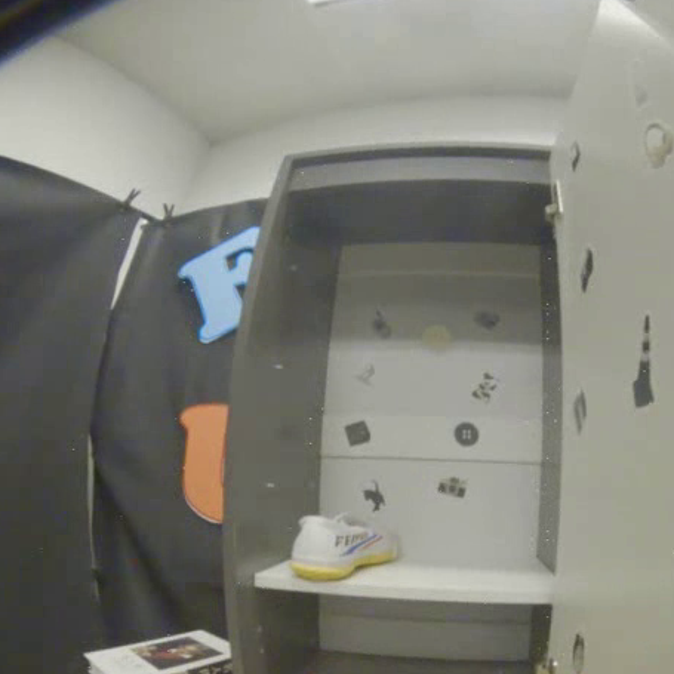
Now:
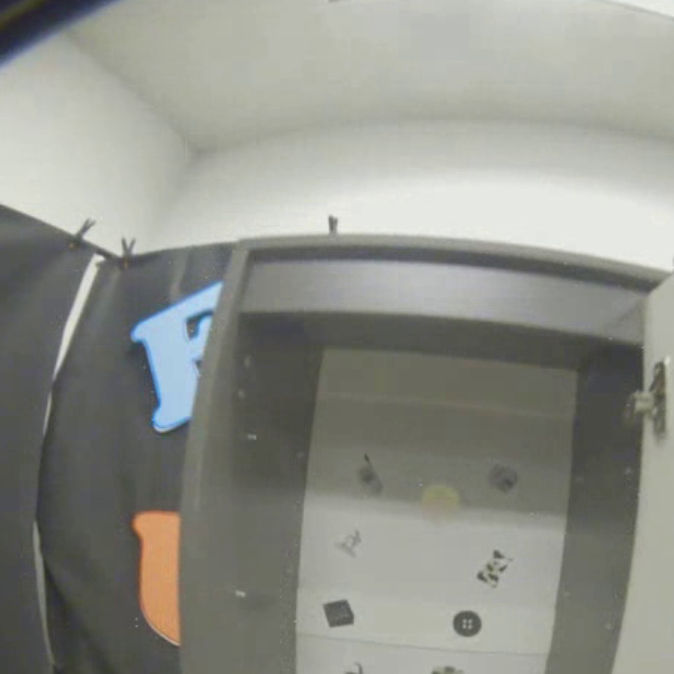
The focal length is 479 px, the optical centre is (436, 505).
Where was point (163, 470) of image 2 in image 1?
[208, 372]
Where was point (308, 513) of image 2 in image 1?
[332, 357]
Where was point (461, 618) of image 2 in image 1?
[461, 429]
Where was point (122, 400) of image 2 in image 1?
[170, 324]
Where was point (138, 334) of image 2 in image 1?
[184, 272]
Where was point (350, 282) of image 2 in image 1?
[354, 173]
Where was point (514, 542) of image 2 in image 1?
[501, 366]
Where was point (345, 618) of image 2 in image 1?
[363, 437]
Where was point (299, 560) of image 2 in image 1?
[325, 396]
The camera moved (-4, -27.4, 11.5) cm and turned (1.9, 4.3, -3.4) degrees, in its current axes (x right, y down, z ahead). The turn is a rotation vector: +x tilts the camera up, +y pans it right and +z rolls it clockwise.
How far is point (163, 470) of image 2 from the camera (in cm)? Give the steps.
Match in image 1: (208, 372)
Lens distortion: too large to triangulate
Depth ≈ 80.1 cm
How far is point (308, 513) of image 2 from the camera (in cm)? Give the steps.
Match in image 1: (332, 357)
Lens distortion: too large to triangulate
Depth ≈ 61.9 cm
